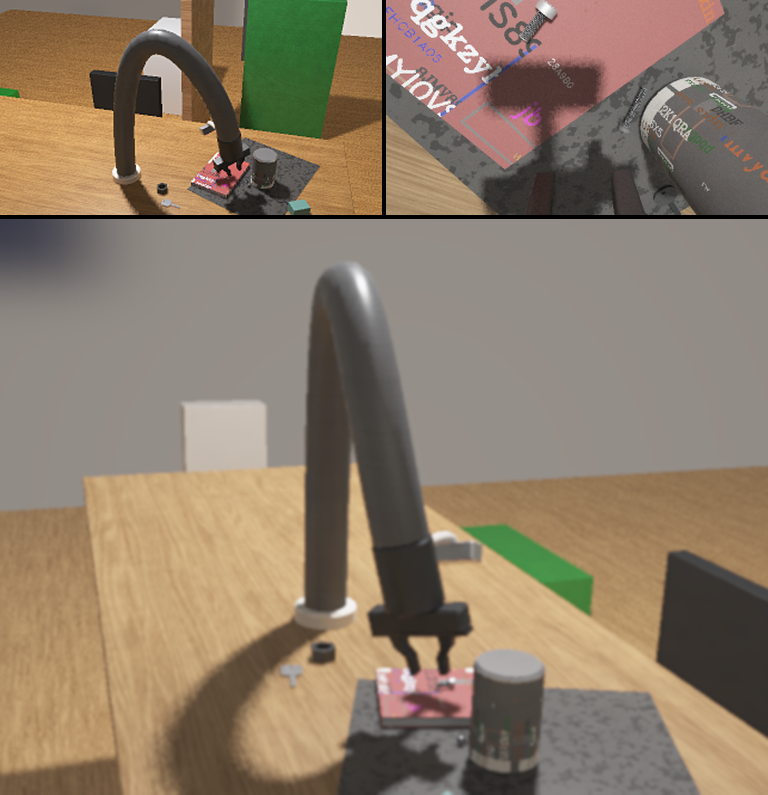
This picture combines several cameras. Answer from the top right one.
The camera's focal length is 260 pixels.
Prompt: How far ahead of the fingertips, in the direction they point, is the key? Measure in millimetres.
Response: 75

Prompt: Relative to where the hand is now, is the key left or right?
Response: right

Prompt: What's the image-vertical offset of the key from the gripper's line in the wrist camera? Measure in millimetres.
Response: down 116

